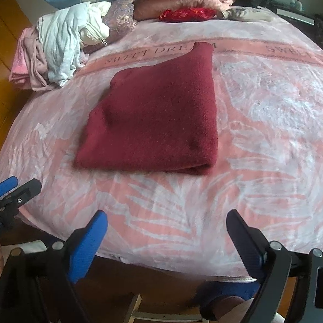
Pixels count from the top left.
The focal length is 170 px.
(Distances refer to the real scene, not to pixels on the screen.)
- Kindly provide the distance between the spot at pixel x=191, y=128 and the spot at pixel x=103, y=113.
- About 16.6 centimeters.
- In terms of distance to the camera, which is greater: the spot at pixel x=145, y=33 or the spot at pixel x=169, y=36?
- That would be the spot at pixel x=145, y=33.
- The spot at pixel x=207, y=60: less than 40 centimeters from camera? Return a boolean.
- True
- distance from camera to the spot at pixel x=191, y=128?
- Estimated at 22.5 centimeters.
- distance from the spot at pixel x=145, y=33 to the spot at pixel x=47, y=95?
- It comes to 54.8 centimeters.
